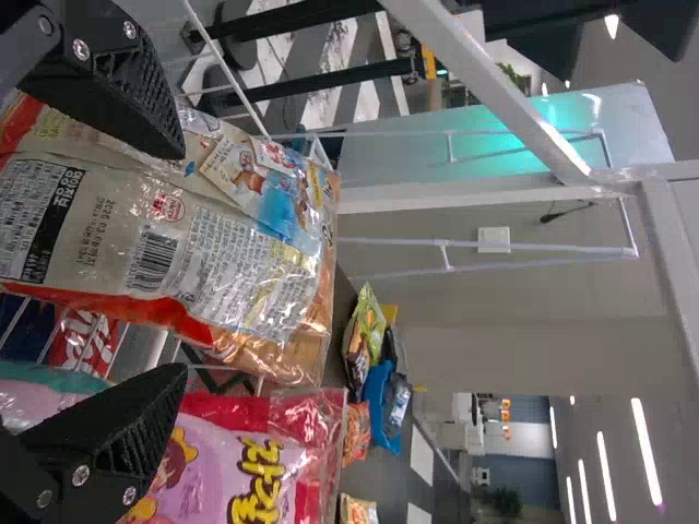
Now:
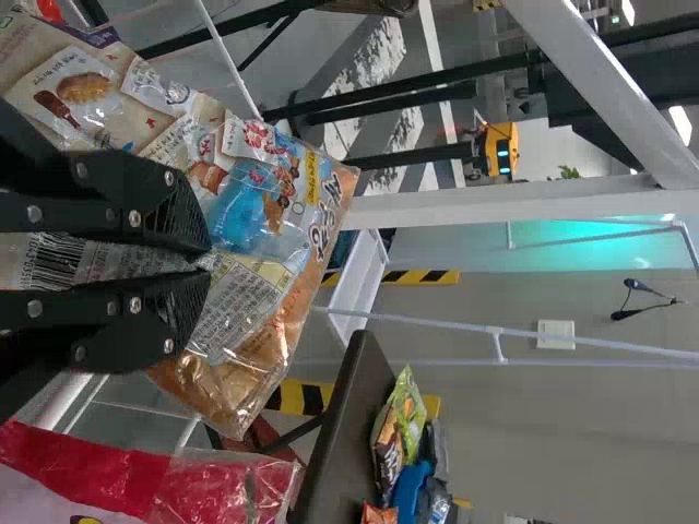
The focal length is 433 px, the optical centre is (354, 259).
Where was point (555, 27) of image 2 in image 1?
[494, 98]
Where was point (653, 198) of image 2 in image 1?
[557, 191]
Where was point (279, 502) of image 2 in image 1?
[340, 412]
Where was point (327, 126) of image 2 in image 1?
[259, 42]
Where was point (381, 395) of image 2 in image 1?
[347, 312]
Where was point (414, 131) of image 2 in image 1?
[348, 36]
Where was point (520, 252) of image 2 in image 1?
[461, 165]
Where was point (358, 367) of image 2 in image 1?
hidden
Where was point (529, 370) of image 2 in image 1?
[471, 274]
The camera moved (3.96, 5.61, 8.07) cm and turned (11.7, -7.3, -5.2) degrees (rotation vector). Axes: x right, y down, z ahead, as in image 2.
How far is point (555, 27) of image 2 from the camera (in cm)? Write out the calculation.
In image 1: (494, 98)
Lens distortion: small
With the camera's turn undone = (494, 98) rotated by (-11.7, 7.3, 5.2) degrees = (559, 203)
Shift in y = 203 - 27 = 176 px
Pixels from centre = 203 - 259 = -56 px
Depth = (focal length * move down - pixels from centre * move ahead) / shift = (433 * 5.61 - (-56) * 8.07) / 176 = (2429.13 - (-451.92)) / 176 = 2881.05 / 176 = 16.4 cm
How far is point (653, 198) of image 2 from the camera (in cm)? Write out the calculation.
In image 1: (557, 191)
Lens distortion: small
With the camera's turn undone = (557, 191) rotated by (-11.7, 7.3, 5.2) degrees = (629, 301)
Shift in y = 301 - 198 = 103 px
Pixels from centre = 301 - 259 = 42 px
Depth = (focal length * move down - pixels from centre * move ahead) / shift = (433 * 5.61 - 42 * 8.07) / 103 = (2429.13 - 338.94) / 103 = 2090.19 / 103 = 20.3 cm
